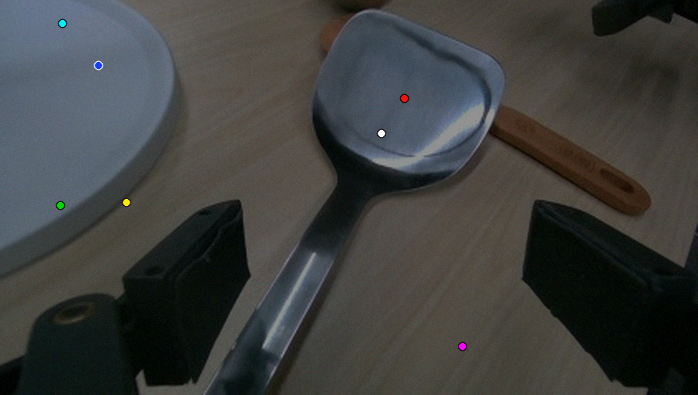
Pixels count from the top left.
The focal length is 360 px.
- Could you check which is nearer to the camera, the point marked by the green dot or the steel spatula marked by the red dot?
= point marked by the green dot
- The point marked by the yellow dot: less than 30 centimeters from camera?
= yes
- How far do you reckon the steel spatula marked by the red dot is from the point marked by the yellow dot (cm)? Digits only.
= 14.3
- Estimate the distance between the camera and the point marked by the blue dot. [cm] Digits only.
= 18.6
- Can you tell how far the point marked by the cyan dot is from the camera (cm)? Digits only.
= 19.9
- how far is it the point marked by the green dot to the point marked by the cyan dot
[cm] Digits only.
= 12.7
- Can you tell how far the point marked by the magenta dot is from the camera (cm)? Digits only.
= 14.2
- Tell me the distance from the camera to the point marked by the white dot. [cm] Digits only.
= 19.0
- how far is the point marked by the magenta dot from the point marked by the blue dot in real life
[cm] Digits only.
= 22.2
